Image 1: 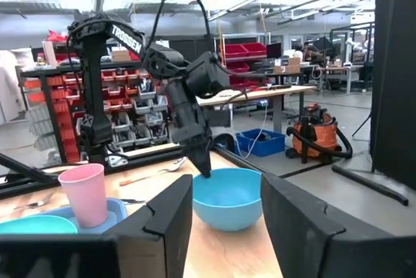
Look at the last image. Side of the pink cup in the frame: left.
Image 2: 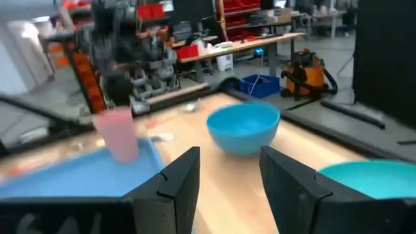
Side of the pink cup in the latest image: left.
